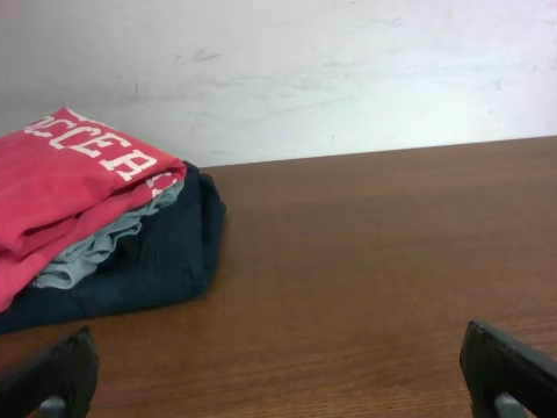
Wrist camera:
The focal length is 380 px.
<question>If the camera pans steadily, which direction, right or left, makes the navy garment @ <152, 261> drop out of view soonest? Return JSON.</question>
<answer>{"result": "right"}</answer>
<question>If something struck the folded red T-shirt @ <26, 185> on its left as seen in the photo, would the folded red T-shirt @ <26, 185> move toward the middle or the edge of the frame? Return JSON.</question>
<answer>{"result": "the middle"}</answer>
